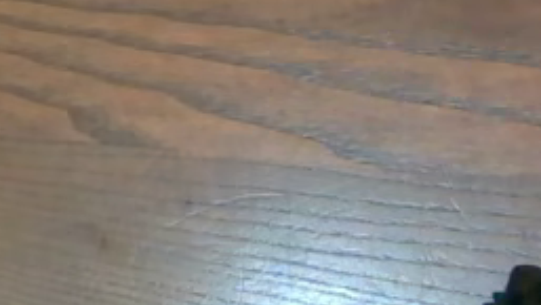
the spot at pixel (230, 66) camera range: 22 cm
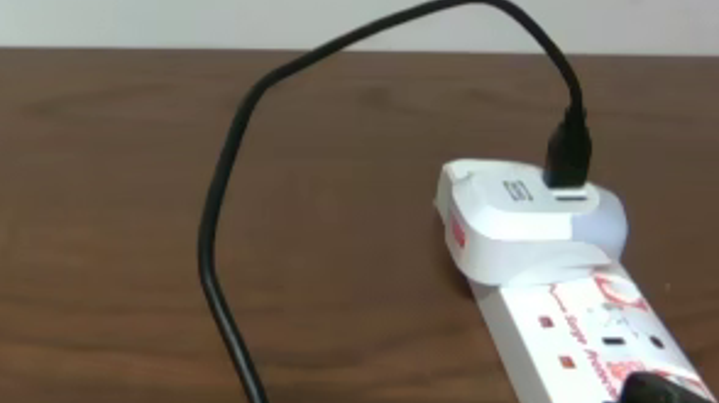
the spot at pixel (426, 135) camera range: 51 cm
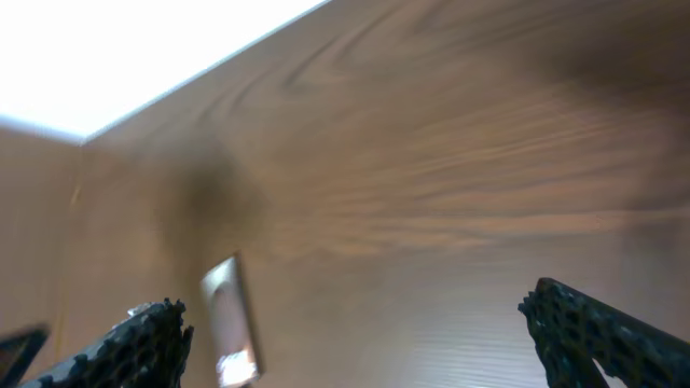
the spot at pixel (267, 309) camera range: 46 cm
